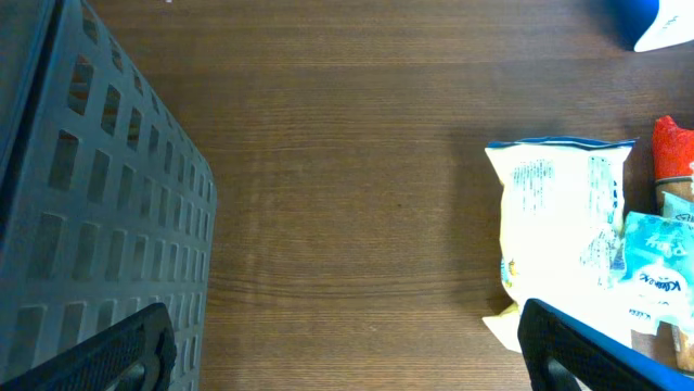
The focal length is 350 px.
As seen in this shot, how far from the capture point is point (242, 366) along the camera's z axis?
0.35 meters

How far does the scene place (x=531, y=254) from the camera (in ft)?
1.03

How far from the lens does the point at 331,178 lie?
39.4cm

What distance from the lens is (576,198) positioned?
0.32 meters

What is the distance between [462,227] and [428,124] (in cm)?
12.4

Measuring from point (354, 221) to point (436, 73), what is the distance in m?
0.20

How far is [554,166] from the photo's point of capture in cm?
32.6

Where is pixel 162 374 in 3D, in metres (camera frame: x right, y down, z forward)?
(-0.049, 0.046, 0.091)

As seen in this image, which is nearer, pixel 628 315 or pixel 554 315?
pixel 554 315

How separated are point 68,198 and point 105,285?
0.05 meters

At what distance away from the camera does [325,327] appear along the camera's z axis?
1.167 ft

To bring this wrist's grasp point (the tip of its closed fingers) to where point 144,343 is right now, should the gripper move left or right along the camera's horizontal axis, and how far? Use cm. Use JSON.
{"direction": "left", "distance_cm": 4.7}

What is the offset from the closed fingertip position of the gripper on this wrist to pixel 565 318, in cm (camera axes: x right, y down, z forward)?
(5.1, -0.6, -1.5)

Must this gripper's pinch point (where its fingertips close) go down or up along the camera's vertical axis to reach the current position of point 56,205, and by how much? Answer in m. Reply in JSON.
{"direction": "up", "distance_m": 0.030}

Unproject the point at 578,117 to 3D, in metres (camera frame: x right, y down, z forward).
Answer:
(0.264, -0.090, 0.400)

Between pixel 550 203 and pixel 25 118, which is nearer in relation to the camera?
pixel 25 118

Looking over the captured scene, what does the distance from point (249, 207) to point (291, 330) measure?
0.450 ft

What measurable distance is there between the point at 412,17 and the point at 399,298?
0.34m

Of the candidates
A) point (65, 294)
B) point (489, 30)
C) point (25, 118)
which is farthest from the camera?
point (489, 30)

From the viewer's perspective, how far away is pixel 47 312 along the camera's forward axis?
0.13 metres

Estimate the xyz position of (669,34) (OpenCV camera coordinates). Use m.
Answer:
(0.363, -0.183, 0.394)

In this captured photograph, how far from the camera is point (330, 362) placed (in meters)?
0.35

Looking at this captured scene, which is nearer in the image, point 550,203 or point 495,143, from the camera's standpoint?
point 550,203

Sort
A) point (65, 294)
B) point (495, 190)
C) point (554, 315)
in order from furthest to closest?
point (495, 190) > point (65, 294) > point (554, 315)

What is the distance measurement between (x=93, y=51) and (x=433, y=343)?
34.8 centimetres

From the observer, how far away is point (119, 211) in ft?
0.60

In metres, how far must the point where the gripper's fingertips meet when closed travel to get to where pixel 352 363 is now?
0.28
